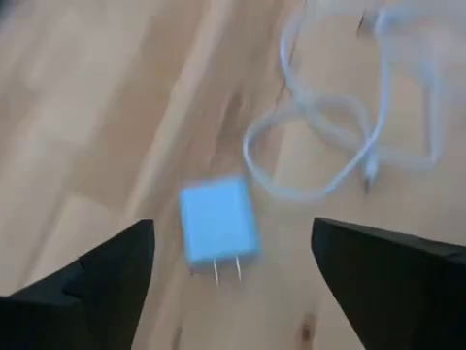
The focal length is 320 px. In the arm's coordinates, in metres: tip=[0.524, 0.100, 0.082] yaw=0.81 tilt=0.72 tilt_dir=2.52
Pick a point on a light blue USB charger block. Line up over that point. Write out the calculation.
Light blue USB charger block: at (221, 239)
Going straight down, the gripper lands at: (237, 256)
Error right in the image ≈ -0.009 m
Error up in the image ≈ 0.009 m
Image right, in the arm's axes = (cos(yaw), sin(yaw)) = (cos(0.81), sin(0.81)) = (0.689, 0.724)
Image up, in the arm's axes = (-sin(yaw), cos(yaw)) = (-0.724, 0.689)
Move = error right × image right + error up × image up = -0.009 × (0.689, 0.724) + 0.009 × (-0.724, 0.689) = (-0.013, 0.000) m
New position = tip + move = (0.524, 0.100) + (-0.013, 0.000) = (0.511, 0.100) m
Length of the move = √((-0.013)² + 0.000²) = 0.013 m
Lined up to begin with (within 0.02 m)? 0.013 < 0.02, so yes
